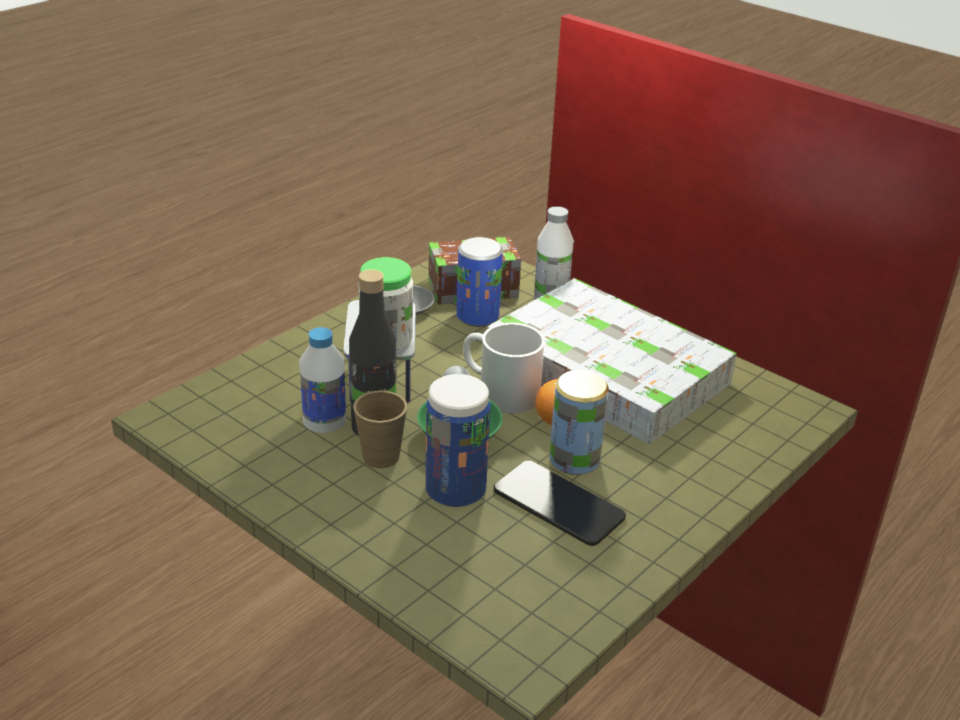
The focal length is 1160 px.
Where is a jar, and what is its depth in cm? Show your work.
Position in the image: (457, 440)
Edges: (457, 506), (458, 374)
Size in the image = sqrt((458 - 457)**2 + (506 - 374)**2) = 132 px
Actual size ~ 16.3 cm
Distance from the camera = focal length * actual size / size in the image = 1160 * 16.3 / 132 = 143.2 cm
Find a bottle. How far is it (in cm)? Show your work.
Position in the image: (553, 253)
Edges: (551, 290), (558, 207)
Size in the image = sqrt((558 - 551)**2 + (290 - 207)**2) = 83 px
Actual size ~ 13.1 cm
Distance from the camera = focal length * actual size / size in the image = 1160 * 13.1 / 83 = 183.1 cm
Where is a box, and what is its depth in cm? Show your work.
Position in the image: (627, 356)
Edges: (510, 314), (703, 403)
Size in the image = sqrt((703 - 510)**2 + (403 - 314)**2) = 213 px
Actual size ~ 30.7 cm
Distance from the camera = focal length * actual size / size in the image = 1160 * 30.7 / 213 = 167.2 cm
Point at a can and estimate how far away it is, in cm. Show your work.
Position in the image: (578, 422)
Edges: (574, 474), (583, 371)
Size in the image = sqrt((583 - 574)**2 + (474 - 371)**2) = 103 px
Actual size ~ 13.3 cm
Distance from the camera = focal length * actual size / size in the image = 1160 * 13.3 / 103 = 149.8 cm
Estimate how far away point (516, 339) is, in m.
1.61
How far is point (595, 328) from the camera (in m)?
1.67
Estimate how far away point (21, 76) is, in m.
4.85
